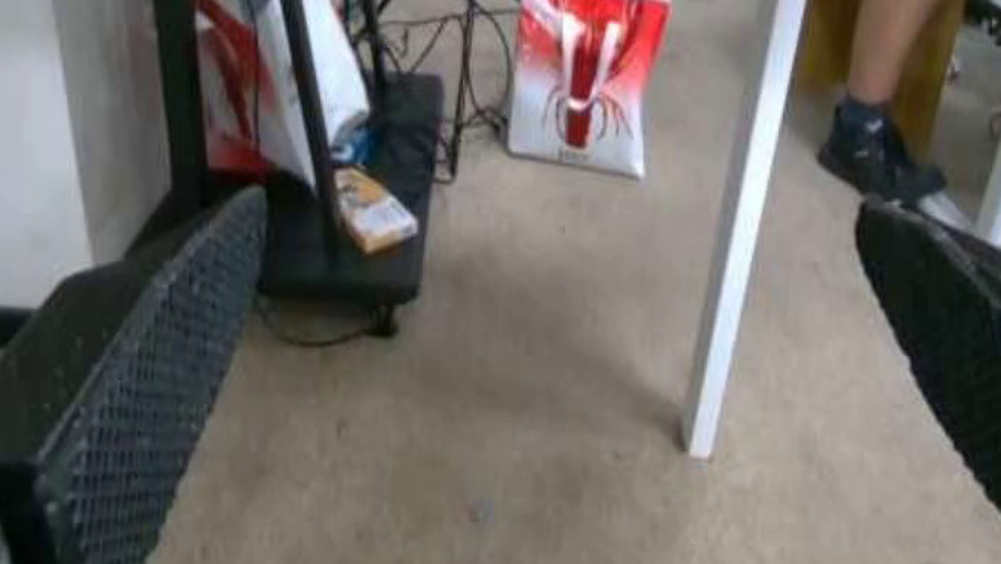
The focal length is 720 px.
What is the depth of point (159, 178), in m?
1.16
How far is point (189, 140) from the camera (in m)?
1.03
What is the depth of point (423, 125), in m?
1.44
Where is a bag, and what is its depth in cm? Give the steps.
Pixel: (590, 20)
Edge pixels: (517, 55), (649, 75)
Size in pixels = √((649 - 517)² + (75 - 55)²) = 134 px
Physical size ≈ 27.3 cm
Depth = focal length · physical size / size in pixels = 720 · 27.3 / 134 = 146.7 cm
